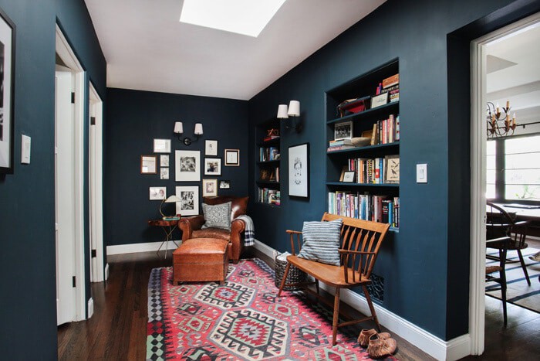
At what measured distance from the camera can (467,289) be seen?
6.79ft

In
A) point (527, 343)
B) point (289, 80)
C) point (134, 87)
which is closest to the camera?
point (527, 343)

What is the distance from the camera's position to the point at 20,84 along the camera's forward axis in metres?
1.22

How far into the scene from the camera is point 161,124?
5.04m

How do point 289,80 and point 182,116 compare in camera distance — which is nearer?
point 289,80

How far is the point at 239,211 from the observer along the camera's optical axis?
15.8ft

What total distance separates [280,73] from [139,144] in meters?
2.61

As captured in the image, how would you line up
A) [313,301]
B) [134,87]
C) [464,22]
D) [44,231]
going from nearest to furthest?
[44,231] → [464,22] → [313,301] → [134,87]

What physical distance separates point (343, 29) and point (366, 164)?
132cm

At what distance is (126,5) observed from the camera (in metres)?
2.47

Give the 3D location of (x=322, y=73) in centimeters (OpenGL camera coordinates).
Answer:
(57, 117, -325)

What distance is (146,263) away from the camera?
4207 mm

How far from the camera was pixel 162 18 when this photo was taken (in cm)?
267

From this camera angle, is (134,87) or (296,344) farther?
(134,87)

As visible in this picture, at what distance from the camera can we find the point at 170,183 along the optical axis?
5.09 m

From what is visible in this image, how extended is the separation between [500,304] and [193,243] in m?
3.24

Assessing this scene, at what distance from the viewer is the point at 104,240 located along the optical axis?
12.0ft

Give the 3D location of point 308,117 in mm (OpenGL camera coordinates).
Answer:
(454, 752, -3535)

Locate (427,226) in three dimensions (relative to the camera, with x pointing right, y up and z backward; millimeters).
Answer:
(1113, -327, -2098)

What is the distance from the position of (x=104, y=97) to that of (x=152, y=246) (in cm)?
249

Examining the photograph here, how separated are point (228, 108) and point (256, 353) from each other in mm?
4335

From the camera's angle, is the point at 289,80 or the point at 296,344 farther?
the point at 289,80

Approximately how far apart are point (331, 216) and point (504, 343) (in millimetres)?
1591
